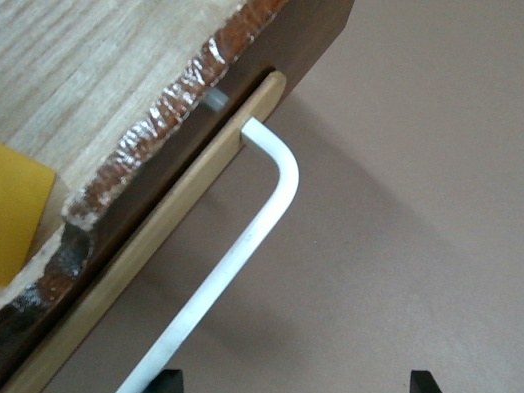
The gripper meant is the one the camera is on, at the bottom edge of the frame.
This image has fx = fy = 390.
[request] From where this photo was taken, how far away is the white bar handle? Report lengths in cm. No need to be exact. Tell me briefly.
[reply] Roughly 13 centimeters from the viewpoint.
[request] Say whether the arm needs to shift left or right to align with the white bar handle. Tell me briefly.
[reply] It's left for the white bar handle.
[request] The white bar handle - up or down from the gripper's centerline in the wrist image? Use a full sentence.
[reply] It has to go up to point at the white bar handle.
